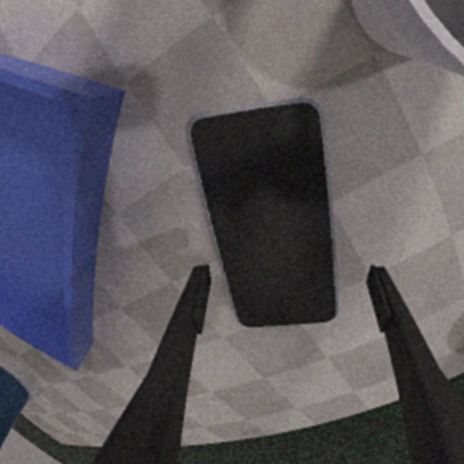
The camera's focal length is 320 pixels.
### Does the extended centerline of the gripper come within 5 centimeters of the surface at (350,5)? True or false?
False

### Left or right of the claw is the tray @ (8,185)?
Left

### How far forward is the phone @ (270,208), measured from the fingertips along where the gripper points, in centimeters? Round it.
Around 4 centimeters

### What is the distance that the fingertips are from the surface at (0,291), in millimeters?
Around 296 millimeters

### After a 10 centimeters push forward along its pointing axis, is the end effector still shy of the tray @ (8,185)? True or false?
False

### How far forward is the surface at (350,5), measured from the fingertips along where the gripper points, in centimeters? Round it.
Around 6 centimeters

